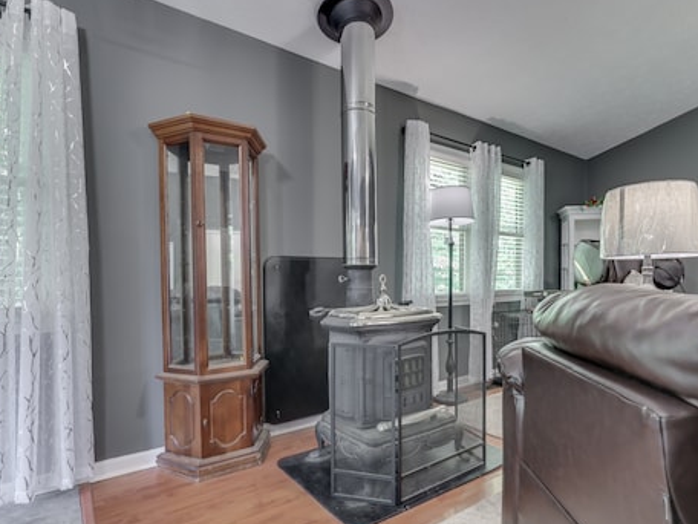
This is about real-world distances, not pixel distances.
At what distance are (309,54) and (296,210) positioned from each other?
3.55ft

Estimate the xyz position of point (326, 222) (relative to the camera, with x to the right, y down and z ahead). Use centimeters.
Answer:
(-14, -28, 288)

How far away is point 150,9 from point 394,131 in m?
1.73

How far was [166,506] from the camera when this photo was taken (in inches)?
72.4

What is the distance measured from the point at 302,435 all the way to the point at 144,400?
3.16 ft

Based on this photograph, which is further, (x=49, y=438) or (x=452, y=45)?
(x=452, y=45)

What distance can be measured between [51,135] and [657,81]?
4517mm

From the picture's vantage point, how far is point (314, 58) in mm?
2859

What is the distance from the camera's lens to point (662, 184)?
135 centimetres

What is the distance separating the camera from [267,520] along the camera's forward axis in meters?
1.68

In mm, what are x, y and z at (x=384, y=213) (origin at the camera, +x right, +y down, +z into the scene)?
(319, -390, 3181)

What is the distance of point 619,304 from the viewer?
72 centimetres

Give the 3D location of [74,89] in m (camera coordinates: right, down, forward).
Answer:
(-1.31, -0.83, 2.11)

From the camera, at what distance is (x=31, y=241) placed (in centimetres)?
196

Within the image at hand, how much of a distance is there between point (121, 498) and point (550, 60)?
393cm

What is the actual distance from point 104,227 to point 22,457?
1134 mm

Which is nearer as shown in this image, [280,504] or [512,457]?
[512,457]

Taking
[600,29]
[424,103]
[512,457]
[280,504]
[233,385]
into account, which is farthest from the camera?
[424,103]

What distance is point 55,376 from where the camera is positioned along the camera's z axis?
1.98 m

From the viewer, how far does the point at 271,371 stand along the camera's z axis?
259 cm

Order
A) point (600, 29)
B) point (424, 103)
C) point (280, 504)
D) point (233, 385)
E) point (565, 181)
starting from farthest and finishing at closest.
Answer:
1. point (565, 181)
2. point (424, 103)
3. point (600, 29)
4. point (233, 385)
5. point (280, 504)

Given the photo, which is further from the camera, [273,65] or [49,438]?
[273,65]

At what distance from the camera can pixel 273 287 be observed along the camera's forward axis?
2629 mm
